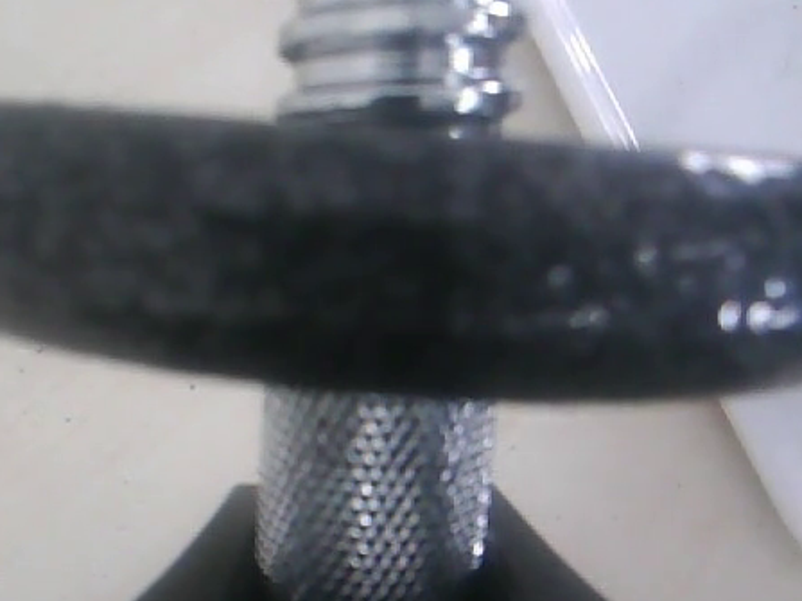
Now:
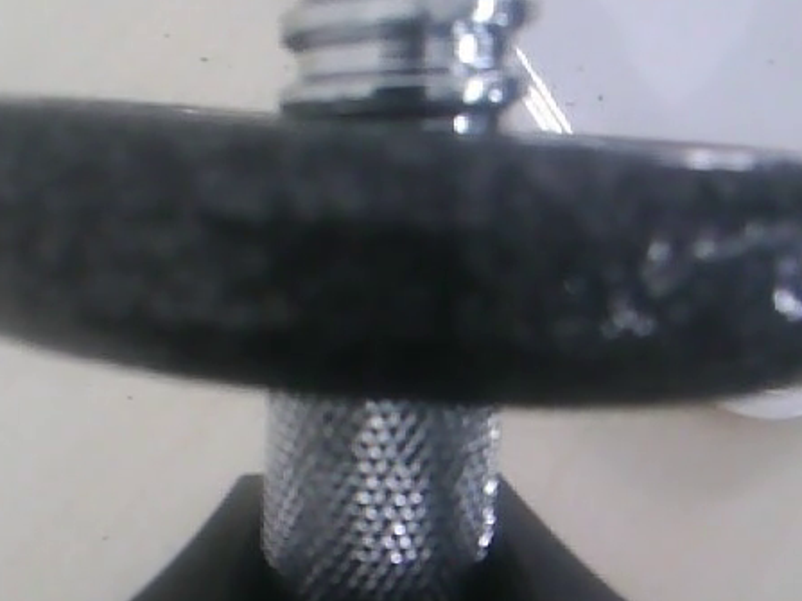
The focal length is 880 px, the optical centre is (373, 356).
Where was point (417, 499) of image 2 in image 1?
moved
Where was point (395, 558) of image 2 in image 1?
moved
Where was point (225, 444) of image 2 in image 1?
hidden
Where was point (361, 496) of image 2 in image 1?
moved
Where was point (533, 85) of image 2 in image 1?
hidden
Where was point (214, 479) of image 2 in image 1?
hidden
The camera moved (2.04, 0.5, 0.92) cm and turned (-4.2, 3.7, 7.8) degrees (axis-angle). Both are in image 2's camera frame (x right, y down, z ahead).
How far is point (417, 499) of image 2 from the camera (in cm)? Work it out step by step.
Same point in image 1: it moved, so can't triangulate
Depth ≈ 9.8 cm
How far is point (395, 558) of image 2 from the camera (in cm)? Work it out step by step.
Same point in image 1: it moved, so can't triangulate
Depth ≈ 9.8 cm
